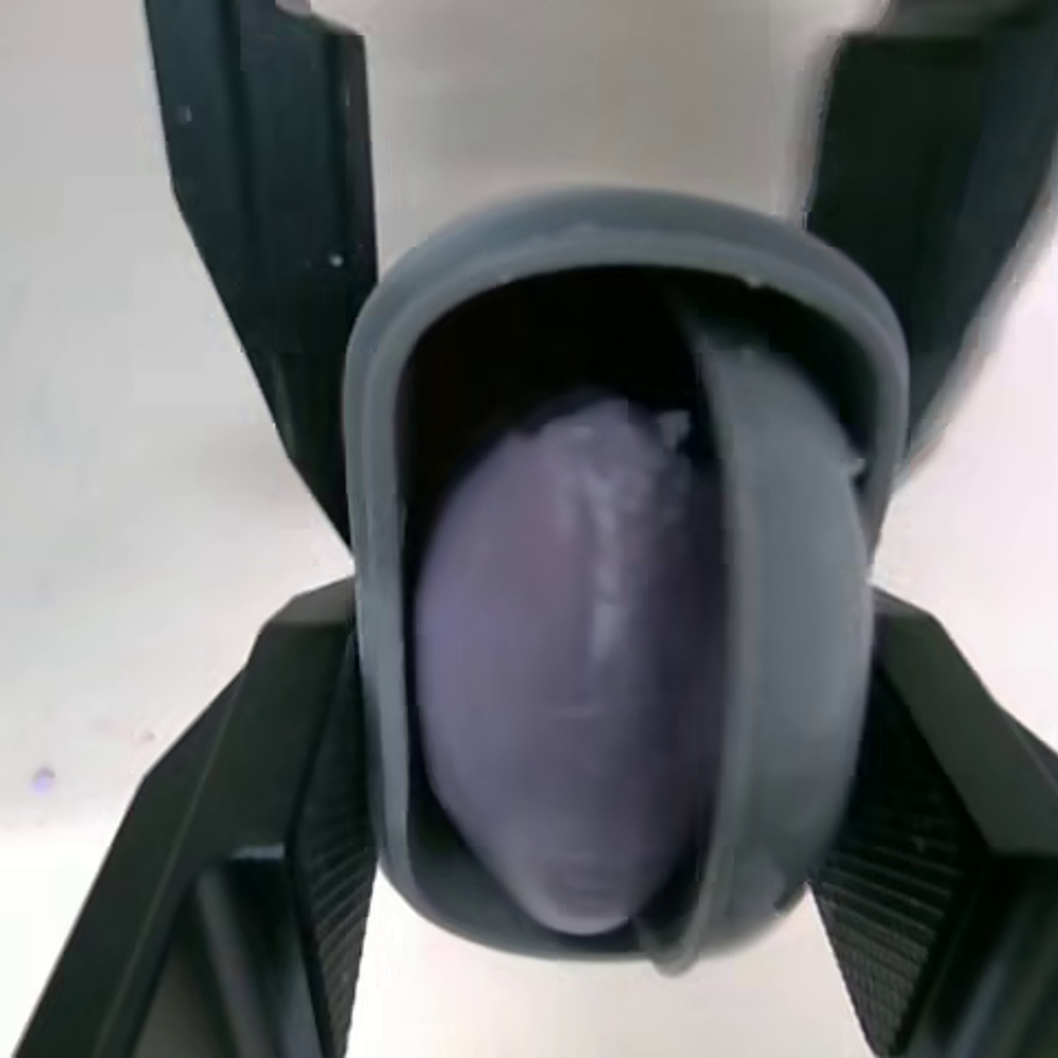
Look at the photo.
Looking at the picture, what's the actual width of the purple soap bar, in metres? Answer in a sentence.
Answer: It's about 0.022 meters across.
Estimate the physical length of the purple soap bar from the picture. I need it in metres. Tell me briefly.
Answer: About 0.040 meters, I think.
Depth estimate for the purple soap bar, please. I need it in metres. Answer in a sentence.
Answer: I'd say 0.059 meters.
